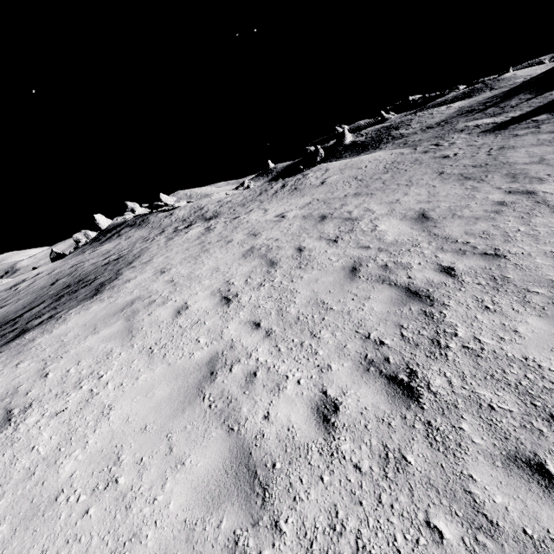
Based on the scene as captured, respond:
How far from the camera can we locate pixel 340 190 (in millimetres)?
17188

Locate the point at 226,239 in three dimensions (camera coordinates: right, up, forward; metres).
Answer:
(-2.27, 1.69, 12.43)

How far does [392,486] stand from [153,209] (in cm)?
4005

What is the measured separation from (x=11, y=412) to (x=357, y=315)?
5902 mm

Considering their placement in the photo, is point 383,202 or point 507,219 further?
point 383,202

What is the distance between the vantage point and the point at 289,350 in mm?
4707

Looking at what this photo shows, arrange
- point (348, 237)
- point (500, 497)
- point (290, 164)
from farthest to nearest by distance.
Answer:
1. point (290, 164)
2. point (348, 237)
3. point (500, 497)

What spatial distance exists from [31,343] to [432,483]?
8048mm

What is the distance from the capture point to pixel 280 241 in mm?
10203

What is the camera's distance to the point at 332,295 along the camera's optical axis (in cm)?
591

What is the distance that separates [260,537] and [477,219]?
27.8ft

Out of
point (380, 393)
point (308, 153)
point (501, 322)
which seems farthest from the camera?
point (308, 153)

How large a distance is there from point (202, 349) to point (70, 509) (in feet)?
8.28

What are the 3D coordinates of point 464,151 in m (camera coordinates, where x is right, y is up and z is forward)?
(10.38, 6.93, 15.34)

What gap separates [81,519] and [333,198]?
1515cm

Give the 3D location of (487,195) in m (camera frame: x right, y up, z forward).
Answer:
(6.69, 2.60, 8.80)

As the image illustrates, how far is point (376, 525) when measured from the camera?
2.48 m

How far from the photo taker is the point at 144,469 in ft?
10.8

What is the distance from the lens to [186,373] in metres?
4.55

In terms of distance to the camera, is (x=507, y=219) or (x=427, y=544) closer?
(x=427, y=544)

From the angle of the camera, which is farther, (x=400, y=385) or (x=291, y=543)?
(x=400, y=385)

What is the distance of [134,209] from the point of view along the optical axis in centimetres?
5447

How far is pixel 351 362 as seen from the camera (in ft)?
13.8
